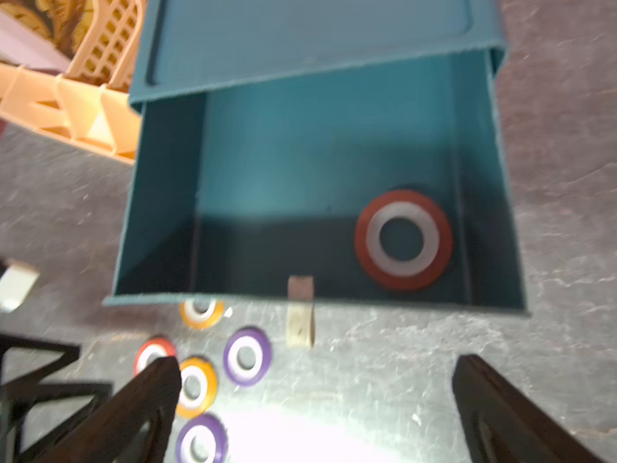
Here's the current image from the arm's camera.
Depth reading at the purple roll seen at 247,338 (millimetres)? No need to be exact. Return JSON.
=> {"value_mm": 332}
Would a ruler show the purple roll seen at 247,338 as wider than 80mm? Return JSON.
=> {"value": false}
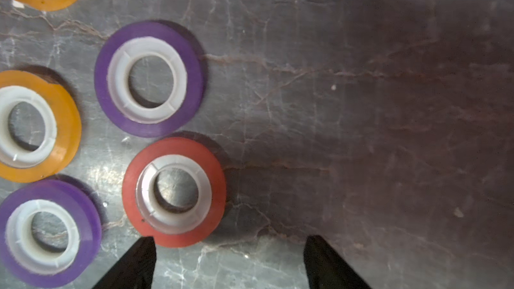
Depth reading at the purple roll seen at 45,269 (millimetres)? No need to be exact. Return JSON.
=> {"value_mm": 118}
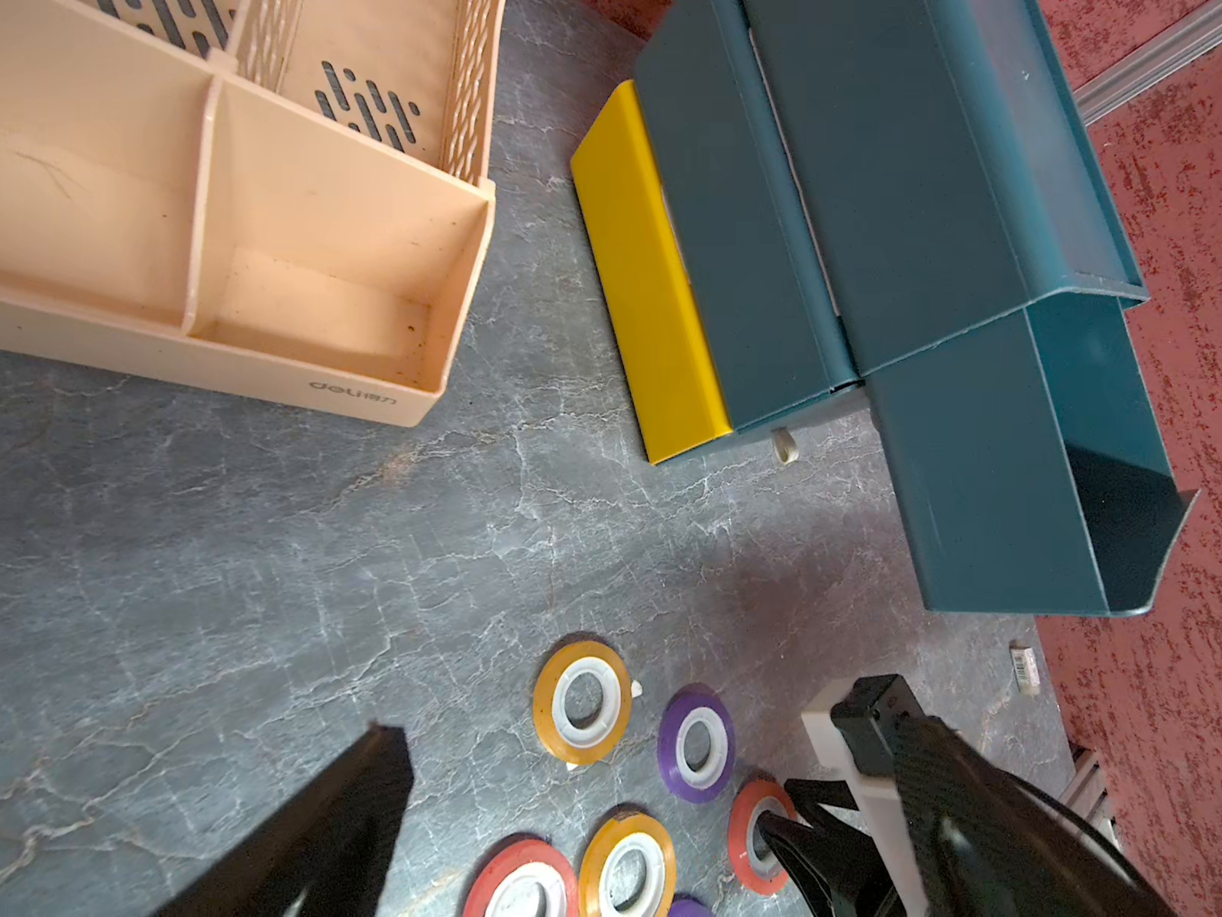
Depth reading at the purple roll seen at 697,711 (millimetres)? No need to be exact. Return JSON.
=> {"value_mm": 305}
